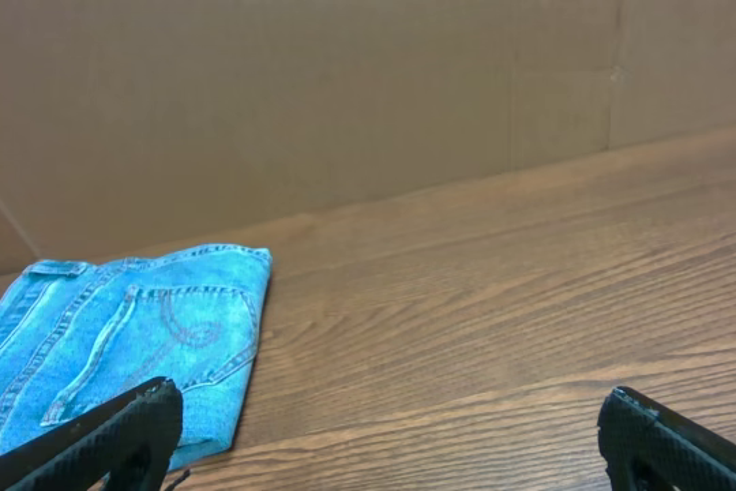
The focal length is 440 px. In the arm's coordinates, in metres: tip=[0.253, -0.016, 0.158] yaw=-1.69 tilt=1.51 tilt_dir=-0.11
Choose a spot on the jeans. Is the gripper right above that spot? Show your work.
Jeans: at (108, 347)
Where the gripper would land: below the picture
Offset right in the picture: about -0.253 m
Offset up in the picture: about 0.199 m
Picture right, in the arm's axes = (cos(yaw), sin(yaw)) = (cos(-1.69), sin(-1.69)) = (-0.119, -0.993)
Picture up, in the arm's axes = (-sin(yaw), cos(yaw)) = (0.993, -0.119)
Move = offset right * picture right + offset up * picture up = -0.253 * (-0.119, -0.993) + 0.199 * (0.993, -0.119) = (0.228, 0.228) m
New position = tip + move = (0.253, -0.016) + (0.228, 0.228) = (0.481, 0.212) m
Length of the move = sqrt(0.228^2 + 0.228^2) = 0.322 m
Lined up (within 0.02 m)? 0.322 >= 0.02, so no
